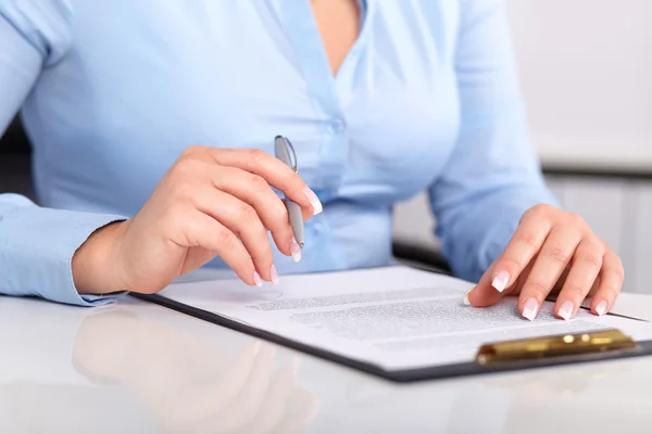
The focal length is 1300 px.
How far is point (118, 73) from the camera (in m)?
1.137
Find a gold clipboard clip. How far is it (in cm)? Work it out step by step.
Position in the image: (553, 346)
Opposite edges: (476, 355), (634, 341)
Span in pixels = √((634 - 476)² + (355 - 341)²) = 159 px
Real span ≈ 10.1 cm
Depth = focal length × real span / span in pixels = 1300 × 10.1 / 159 = 82.6 cm
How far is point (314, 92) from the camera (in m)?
1.194
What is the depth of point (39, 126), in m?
1.206
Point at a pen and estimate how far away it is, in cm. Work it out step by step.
Position in the image: (290, 205)
Opposite edges: (281, 136), (302, 247)
Span in pixels = √((302 - 281)² + (247 - 136)²) = 113 px
Real span ≈ 8.8 cm
Depth = focal length × real span / span in pixels = 1300 × 8.8 / 113 = 101.2 cm
